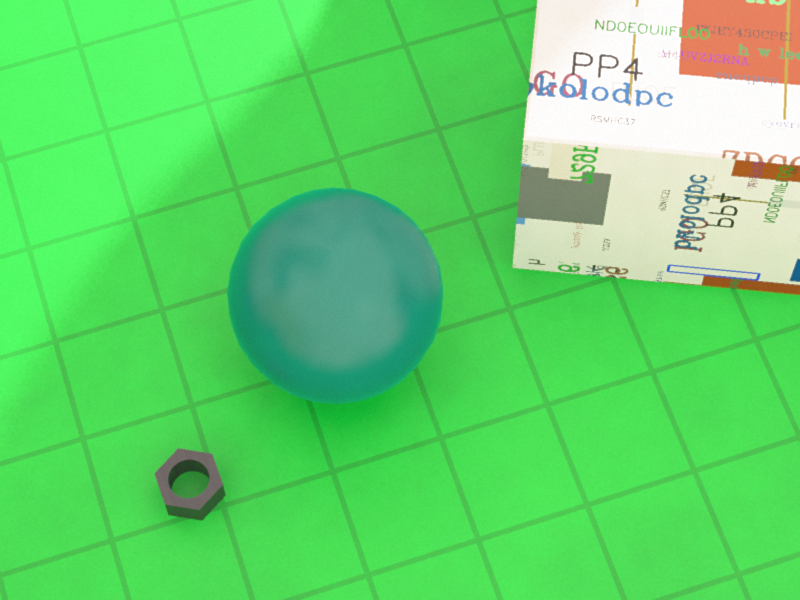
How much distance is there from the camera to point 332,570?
1.764 ft

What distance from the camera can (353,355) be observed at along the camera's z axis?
1.699 feet

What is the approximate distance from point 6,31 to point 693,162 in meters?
0.220

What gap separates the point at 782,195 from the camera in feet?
1.715

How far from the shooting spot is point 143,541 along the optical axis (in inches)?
21.33

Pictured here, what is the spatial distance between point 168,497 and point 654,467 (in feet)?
0.424

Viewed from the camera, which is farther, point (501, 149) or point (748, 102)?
point (501, 149)

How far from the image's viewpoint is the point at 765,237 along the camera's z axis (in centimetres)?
54.3

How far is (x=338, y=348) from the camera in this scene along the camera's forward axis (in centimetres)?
51.6

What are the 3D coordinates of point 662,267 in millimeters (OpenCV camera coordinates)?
(72, -9, 565)

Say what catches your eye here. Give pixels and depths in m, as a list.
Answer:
- nut [184, 465]: 0.546 m

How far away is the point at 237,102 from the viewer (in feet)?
1.972

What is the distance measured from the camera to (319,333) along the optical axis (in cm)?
51.5

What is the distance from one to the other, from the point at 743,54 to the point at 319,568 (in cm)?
17.2

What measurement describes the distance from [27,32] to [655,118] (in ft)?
0.668

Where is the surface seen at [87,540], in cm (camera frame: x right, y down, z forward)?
(-8.2, 6.3, 54.2)

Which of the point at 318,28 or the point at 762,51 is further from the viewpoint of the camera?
the point at 318,28

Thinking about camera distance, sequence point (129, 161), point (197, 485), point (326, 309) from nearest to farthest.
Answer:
point (326, 309) < point (197, 485) < point (129, 161)
